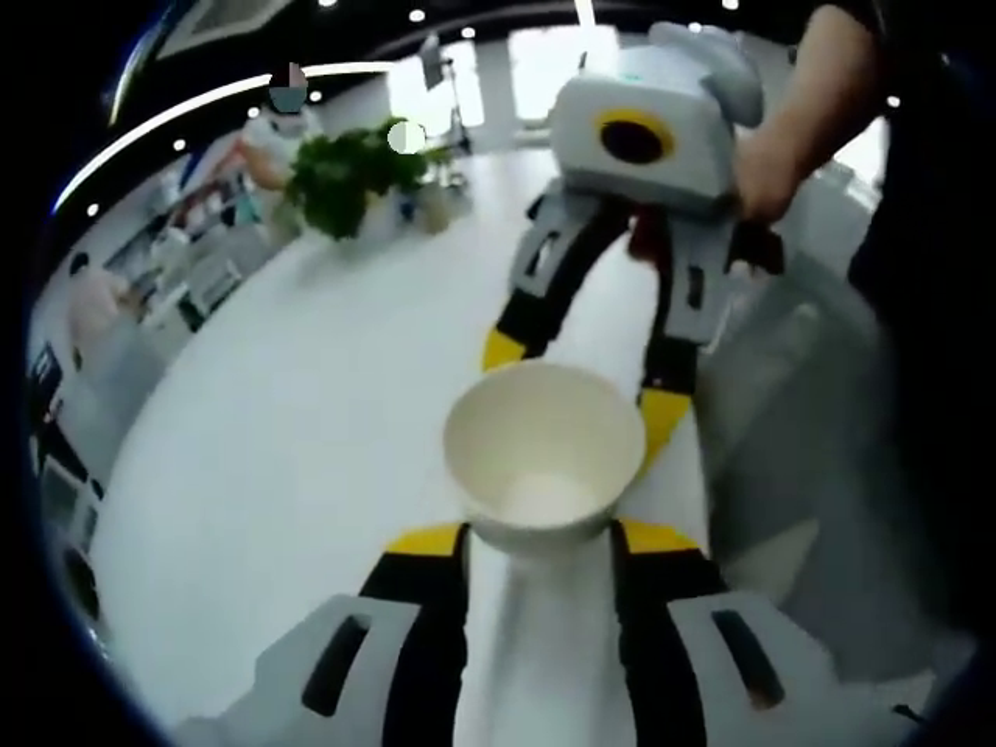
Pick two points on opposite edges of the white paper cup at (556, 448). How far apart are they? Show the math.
Physical span ≈ 7.5 cm
Edges: (460, 487), (638, 417)
Span in the image = √((638 - 460)² + (487 - 417)²) = 191 px
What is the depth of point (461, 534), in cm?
10.1
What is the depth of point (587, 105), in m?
0.085
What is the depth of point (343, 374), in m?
0.349
